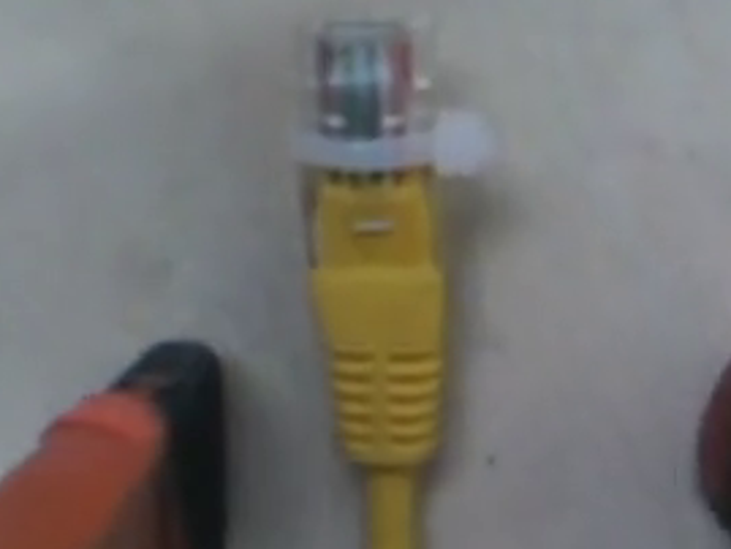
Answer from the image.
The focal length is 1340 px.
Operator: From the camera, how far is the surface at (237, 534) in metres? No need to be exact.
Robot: 0.13
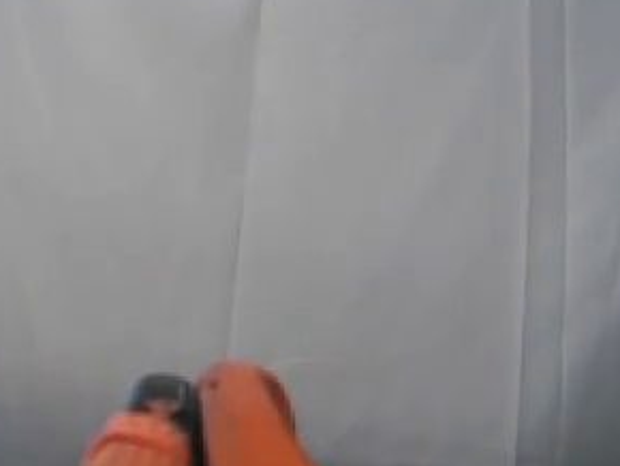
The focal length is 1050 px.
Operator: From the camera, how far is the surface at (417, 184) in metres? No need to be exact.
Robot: 0.75
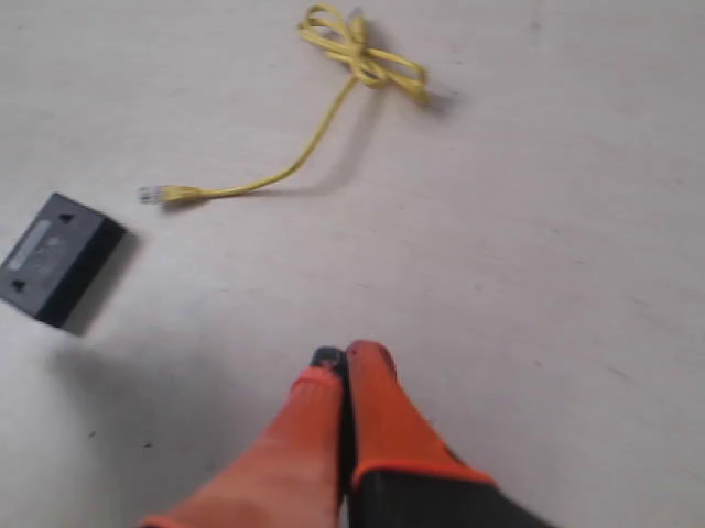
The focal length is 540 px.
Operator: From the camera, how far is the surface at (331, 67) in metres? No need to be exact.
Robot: 0.42
